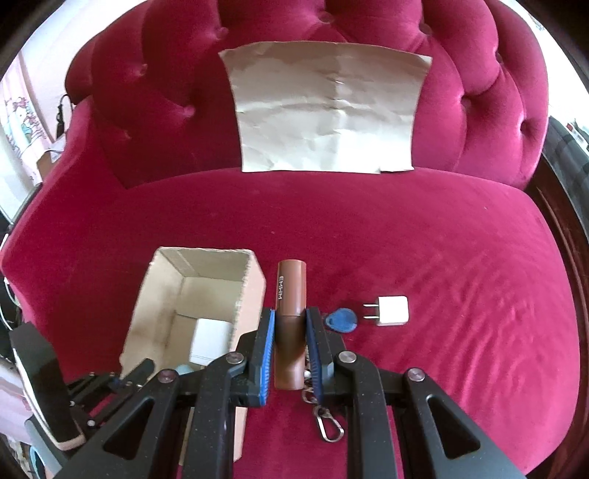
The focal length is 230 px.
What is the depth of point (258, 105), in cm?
31.5
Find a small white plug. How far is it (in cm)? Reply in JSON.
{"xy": [392, 310], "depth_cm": 20.8}
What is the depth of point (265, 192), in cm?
35.4
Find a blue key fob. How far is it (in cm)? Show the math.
Location: (342, 320)
Edge pixels: (335, 310), (348, 333)
Size in the image = √((348 − 335)² + (333 − 310)²) = 26 px
Physical size ≈ 2.8 cm
Distance from the camera = focal length × physical size / size in the image = 230 × 2.8 / 26 = 24.8 cm
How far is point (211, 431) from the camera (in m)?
0.043
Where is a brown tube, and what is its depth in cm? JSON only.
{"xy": [291, 291], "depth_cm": 12.3}
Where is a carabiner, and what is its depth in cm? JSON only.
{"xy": [328, 427], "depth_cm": 17.7}
